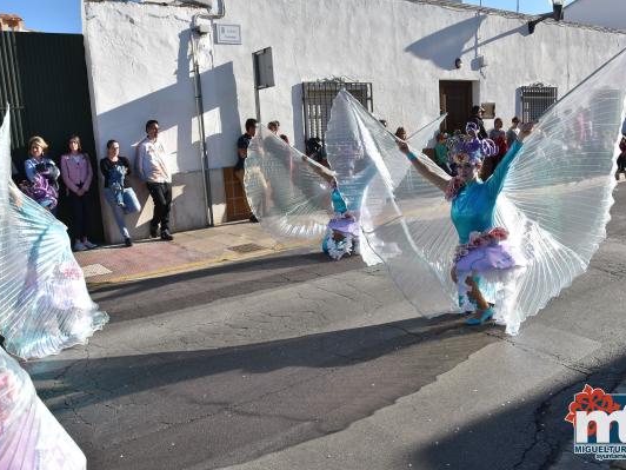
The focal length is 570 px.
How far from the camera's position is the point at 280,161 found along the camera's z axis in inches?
299

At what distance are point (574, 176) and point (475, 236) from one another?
0.90 metres

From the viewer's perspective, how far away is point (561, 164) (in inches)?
179

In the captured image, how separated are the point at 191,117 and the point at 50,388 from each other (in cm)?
689

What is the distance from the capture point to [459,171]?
4.74 metres

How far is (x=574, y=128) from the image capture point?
4449mm

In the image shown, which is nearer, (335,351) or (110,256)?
(335,351)

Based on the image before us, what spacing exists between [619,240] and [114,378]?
23.0ft

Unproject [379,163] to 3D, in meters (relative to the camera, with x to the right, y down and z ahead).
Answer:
(0.58, -0.63, 5.01)

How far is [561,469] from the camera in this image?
2944 millimetres

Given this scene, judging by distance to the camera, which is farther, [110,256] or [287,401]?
[110,256]

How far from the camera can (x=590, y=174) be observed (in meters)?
4.49

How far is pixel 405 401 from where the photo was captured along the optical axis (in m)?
3.73

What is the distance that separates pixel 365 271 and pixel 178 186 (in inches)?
183

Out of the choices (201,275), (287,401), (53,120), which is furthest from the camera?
(53,120)

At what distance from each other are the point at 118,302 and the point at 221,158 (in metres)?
4.89

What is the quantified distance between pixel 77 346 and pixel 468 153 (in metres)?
3.71

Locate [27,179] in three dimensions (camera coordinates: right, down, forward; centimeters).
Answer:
(-431, -83, 852)

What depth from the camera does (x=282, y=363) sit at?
14.3ft

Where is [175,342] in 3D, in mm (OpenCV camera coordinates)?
(-1193, 932, 4934)

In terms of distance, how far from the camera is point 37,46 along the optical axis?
345 inches

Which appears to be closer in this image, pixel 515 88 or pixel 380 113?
pixel 380 113

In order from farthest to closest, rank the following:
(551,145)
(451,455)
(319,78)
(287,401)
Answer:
(319,78)
(551,145)
(287,401)
(451,455)
